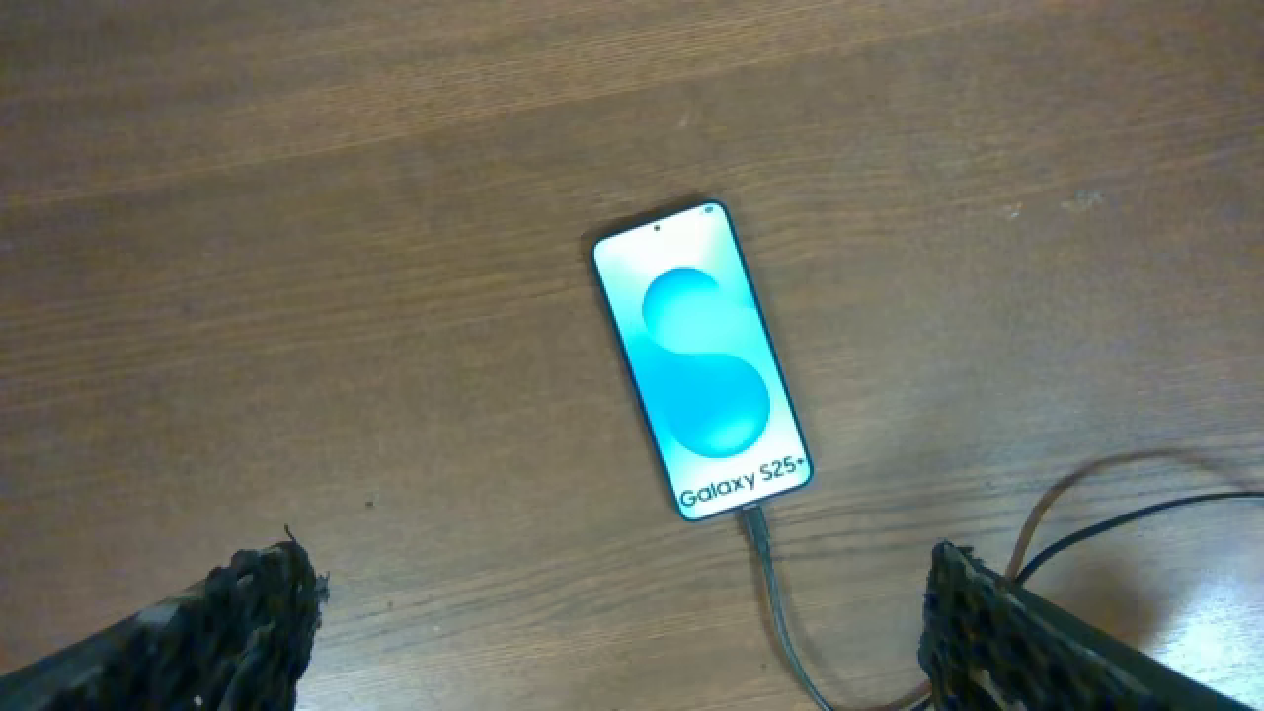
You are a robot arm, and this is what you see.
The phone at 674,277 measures 7.5 cm across.
